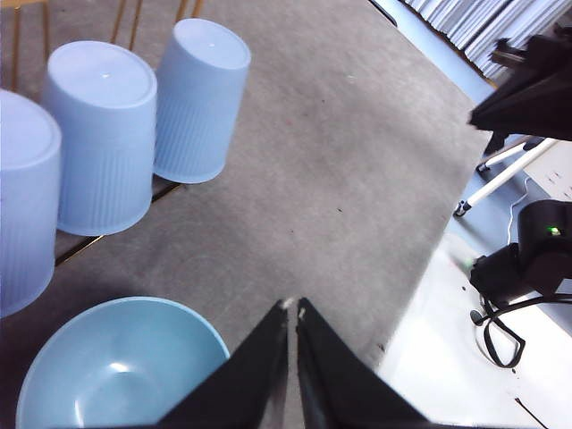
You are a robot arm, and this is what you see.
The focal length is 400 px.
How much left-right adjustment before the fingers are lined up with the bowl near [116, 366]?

For the bowl near [116, 366]: 12.3 centimetres left.

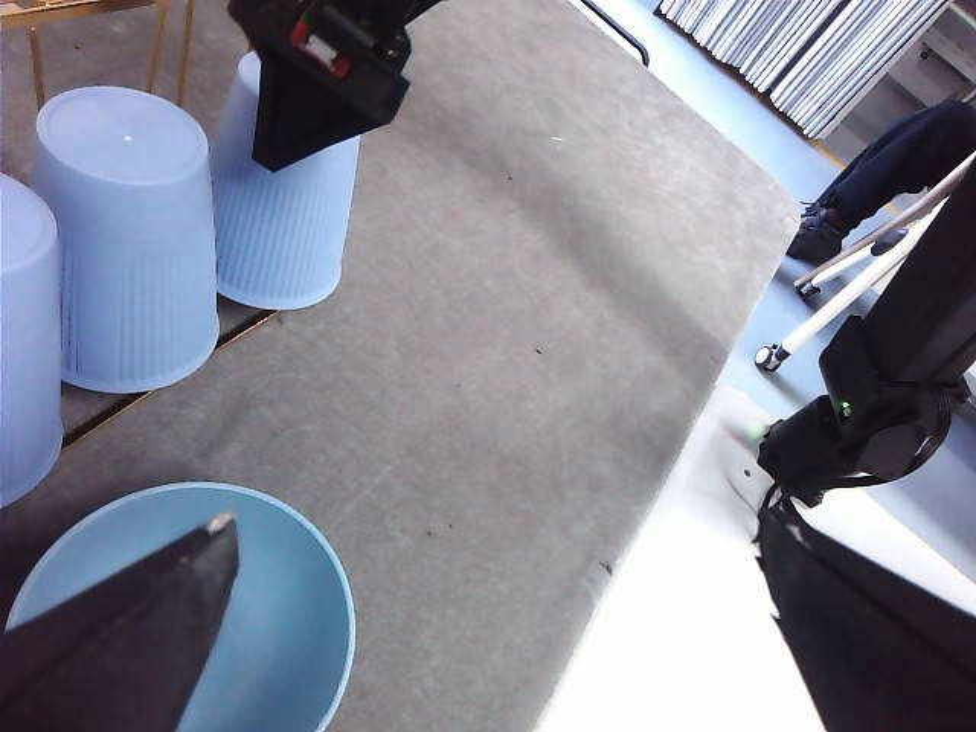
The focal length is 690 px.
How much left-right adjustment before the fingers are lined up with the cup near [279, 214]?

For the cup near [279, 214]: 10.6 centimetres left.

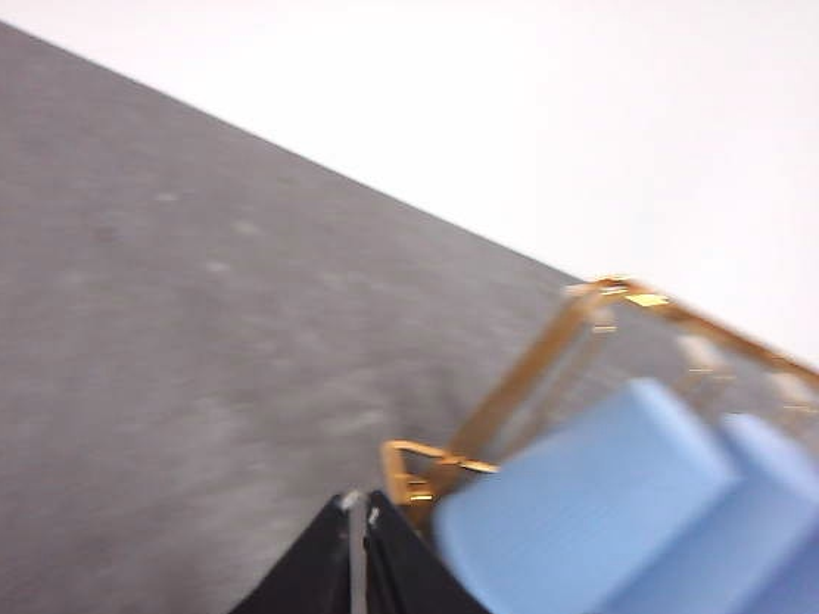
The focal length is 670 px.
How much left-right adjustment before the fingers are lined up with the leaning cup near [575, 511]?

For the leaning cup near [575, 511]: 9.0 centimetres right.

